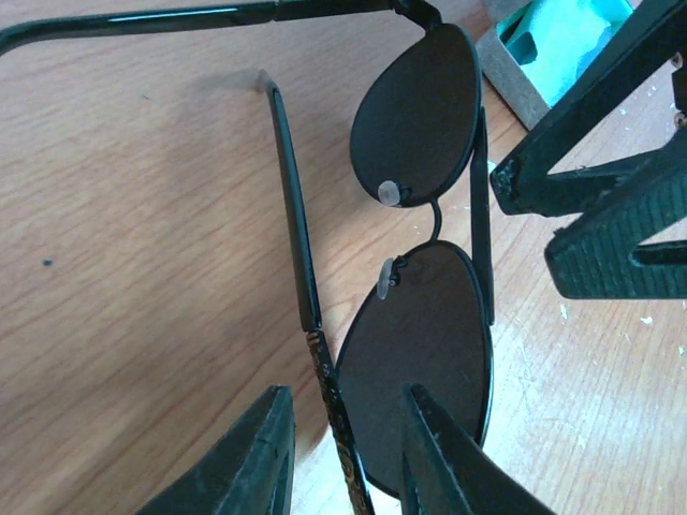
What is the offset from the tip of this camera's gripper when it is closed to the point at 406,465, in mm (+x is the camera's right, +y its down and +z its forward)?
(13, 10, -5)

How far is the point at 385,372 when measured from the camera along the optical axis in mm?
114

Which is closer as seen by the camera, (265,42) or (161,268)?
(161,268)

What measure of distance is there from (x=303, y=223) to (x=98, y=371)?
0.230ft

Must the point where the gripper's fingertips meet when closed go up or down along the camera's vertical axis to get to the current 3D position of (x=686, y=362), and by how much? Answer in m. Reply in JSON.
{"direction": "down", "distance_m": 0.022}

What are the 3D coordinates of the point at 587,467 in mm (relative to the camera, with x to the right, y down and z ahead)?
(102, 86, 170)

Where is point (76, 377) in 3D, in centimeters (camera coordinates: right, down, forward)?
(-6.2, 2.8, 9.8)

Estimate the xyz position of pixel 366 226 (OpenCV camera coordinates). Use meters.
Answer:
(0.009, -0.011, 0.149)

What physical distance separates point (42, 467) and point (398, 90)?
13.8 centimetres

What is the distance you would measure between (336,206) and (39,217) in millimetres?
85

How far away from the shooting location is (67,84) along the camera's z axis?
0.114 metres

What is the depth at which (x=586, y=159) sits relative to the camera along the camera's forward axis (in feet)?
0.761

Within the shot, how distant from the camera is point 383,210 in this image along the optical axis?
0.155m

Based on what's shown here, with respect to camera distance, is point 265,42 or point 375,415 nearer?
point 375,415

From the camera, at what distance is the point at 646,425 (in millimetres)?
196

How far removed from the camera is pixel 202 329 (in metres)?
0.114

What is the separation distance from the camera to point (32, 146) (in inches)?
4.17

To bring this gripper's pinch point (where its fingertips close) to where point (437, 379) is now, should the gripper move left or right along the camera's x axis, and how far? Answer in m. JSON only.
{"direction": "right", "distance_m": 0.022}

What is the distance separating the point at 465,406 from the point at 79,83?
0.130 meters

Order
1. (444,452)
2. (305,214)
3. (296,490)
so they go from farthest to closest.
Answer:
1. (305,214)
2. (296,490)
3. (444,452)

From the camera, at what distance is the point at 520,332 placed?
17.2cm

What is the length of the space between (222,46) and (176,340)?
0.098 m

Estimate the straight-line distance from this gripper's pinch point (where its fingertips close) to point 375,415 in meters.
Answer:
0.020

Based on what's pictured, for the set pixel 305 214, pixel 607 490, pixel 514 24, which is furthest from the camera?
pixel 514 24

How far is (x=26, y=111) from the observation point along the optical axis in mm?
107

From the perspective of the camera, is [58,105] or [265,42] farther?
[265,42]

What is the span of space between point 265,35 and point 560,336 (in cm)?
17.2
